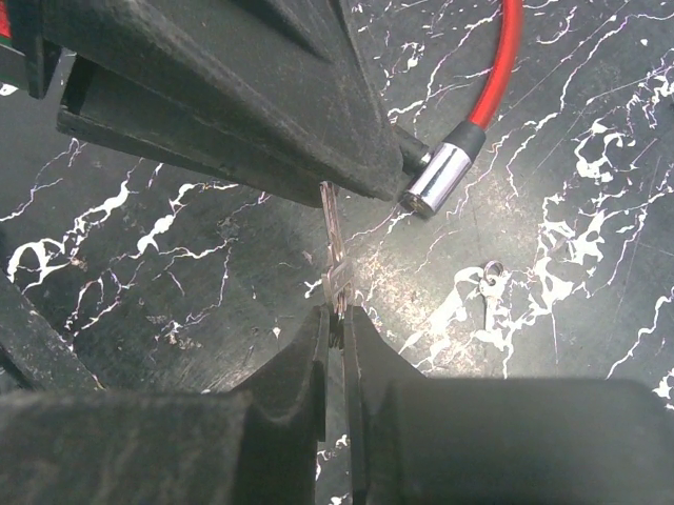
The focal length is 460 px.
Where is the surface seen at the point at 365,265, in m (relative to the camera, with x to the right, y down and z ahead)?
(0.018, 0.008, 0.283)

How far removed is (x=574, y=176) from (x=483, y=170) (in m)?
0.060

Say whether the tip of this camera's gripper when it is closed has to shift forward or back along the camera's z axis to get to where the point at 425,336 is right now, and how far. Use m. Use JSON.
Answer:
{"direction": "forward", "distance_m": 0.128}

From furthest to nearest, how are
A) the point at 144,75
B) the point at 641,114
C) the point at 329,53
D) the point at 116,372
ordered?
the point at 641,114, the point at 116,372, the point at 329,53, the point at 144,75

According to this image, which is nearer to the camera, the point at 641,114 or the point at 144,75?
the point at 144,75

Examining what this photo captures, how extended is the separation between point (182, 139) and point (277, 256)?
0.537 feet

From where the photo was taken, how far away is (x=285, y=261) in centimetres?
28.3

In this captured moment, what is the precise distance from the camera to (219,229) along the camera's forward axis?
28.5cm

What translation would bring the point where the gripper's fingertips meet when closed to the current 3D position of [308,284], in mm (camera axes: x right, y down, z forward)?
(-18, -1, 132)

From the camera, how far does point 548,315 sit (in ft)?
0.917

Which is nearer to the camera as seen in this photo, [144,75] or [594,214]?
[144,75]

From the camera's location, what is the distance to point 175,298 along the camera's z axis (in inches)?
10.97

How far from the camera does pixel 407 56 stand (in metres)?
0.306

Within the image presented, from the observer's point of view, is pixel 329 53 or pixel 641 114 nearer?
pixel 329 53

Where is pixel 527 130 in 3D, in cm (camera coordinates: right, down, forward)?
(12.5, -8.0, 29.8)

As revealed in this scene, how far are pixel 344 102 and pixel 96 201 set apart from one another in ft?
0.779

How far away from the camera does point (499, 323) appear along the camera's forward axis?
0.913ft

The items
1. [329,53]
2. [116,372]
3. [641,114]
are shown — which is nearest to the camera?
[329,53]

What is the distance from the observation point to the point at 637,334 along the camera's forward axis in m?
0.278

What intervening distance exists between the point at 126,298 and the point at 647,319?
12.68 inches

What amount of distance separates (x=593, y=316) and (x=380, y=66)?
211 mm

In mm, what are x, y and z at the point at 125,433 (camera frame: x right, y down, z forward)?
(-15, 13, 32)

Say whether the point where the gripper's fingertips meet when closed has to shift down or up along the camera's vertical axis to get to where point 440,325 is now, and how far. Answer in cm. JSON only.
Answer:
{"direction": "down", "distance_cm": 2.4}

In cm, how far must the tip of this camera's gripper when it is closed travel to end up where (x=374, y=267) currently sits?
13.6

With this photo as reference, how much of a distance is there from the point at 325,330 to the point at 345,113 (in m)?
0.054

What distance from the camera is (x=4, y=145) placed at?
0.959 feet

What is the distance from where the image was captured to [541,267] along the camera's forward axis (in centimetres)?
28.4
